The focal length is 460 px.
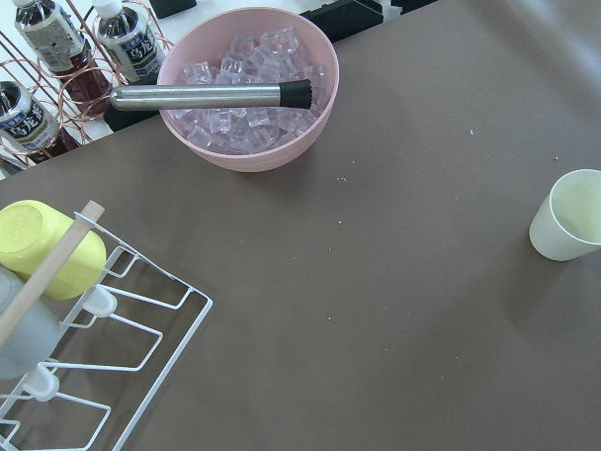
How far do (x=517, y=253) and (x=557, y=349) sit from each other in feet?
0.34

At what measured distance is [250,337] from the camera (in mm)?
484

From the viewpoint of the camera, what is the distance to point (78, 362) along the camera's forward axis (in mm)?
490

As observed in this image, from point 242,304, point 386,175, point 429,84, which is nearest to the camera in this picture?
point 242,304

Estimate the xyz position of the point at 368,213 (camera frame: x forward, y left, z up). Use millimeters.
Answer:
(525, -77, 14)

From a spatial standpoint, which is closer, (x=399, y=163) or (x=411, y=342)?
(x=411, y=342)

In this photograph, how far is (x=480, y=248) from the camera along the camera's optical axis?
19.59 inches

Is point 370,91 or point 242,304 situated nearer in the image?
point 242,304

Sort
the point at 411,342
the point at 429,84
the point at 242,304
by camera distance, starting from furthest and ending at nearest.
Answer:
the point at 429,84
the point at 242,304
the point at 411,342

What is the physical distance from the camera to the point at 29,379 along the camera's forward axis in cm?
33.3

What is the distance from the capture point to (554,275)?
18.89 inches

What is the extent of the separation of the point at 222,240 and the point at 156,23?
36.4 centimetres

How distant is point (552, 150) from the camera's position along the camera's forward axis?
53.4 cm

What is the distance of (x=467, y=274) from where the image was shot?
0.49 m

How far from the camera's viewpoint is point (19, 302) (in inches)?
12.99

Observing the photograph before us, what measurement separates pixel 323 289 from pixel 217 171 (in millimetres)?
197

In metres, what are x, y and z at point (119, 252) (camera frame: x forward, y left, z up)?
(0.530, 0.208, -0.031)

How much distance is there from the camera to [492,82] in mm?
576

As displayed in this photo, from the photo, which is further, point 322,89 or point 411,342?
point 322,89

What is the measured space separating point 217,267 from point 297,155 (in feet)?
0.50

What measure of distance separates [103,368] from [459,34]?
0.59 m

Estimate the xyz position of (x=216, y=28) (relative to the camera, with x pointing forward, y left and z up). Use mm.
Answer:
(540, 97, 230)

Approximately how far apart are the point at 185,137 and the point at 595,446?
19.87 inches
